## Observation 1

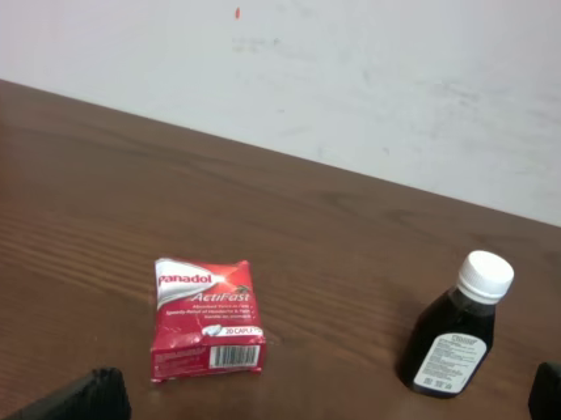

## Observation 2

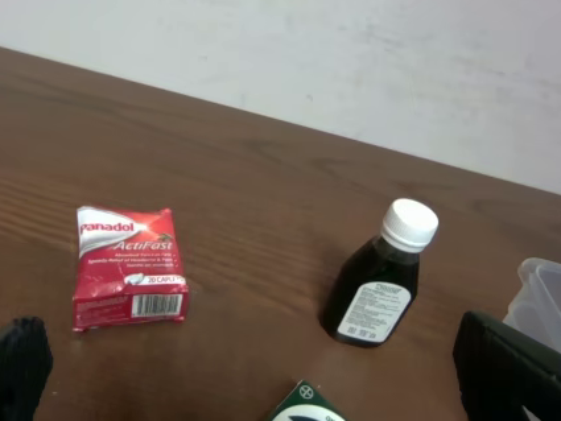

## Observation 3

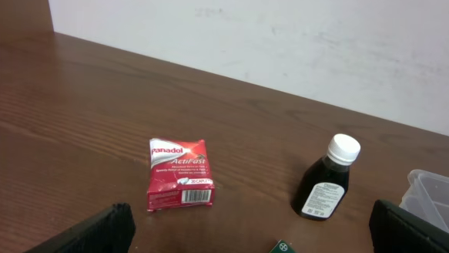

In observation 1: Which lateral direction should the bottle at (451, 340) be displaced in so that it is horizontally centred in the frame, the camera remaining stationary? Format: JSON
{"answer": "left"}
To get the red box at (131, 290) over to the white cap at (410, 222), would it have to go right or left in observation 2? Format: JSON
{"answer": "right"}
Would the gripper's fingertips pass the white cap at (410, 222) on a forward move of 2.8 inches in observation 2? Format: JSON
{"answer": false}
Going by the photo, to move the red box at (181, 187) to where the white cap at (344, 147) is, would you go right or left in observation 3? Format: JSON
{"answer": "right"}
